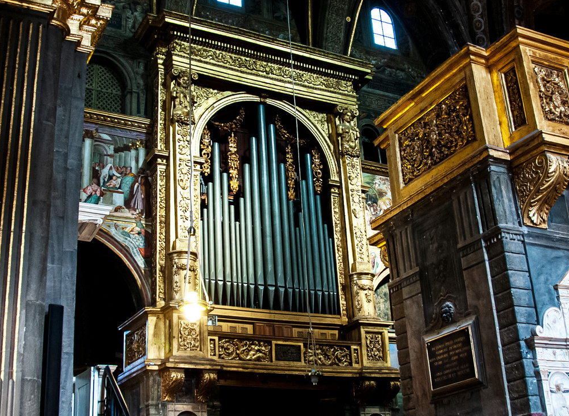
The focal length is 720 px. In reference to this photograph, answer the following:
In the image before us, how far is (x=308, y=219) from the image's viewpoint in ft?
46.7

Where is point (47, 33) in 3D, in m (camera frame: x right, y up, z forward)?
(-2.33, 1.71, 6.93)

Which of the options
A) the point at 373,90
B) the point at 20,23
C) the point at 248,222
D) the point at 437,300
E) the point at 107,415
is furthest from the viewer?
the point at 373,90

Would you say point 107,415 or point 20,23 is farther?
point 107,415

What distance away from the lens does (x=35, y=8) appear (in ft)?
22.5

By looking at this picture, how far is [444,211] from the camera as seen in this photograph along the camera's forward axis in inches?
327

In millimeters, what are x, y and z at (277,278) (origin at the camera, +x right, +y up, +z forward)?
(-125, -1304, 13414)

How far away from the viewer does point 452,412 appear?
25.0 feet

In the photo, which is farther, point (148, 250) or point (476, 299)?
point (148, 250)

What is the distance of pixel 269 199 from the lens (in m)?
14.0

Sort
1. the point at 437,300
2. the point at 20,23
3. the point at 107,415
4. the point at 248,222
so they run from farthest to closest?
the point at 248,222 > the point at 107,415 > the point at 437,300 > the point at 20,23

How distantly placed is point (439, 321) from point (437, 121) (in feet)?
7.93

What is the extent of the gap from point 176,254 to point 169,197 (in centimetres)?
113

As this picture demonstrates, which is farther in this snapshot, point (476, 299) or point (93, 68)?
point (93, 68)

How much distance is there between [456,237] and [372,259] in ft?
21.7

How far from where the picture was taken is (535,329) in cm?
711

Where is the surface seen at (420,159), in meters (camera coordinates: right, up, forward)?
(1.67, 0.60, 8.89)

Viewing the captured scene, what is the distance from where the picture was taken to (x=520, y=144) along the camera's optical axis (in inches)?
302

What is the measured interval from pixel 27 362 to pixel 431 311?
14.7 feet

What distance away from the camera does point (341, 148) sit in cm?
1495

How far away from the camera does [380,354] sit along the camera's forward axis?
1341 cm

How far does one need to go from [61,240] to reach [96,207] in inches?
196

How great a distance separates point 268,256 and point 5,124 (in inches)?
302
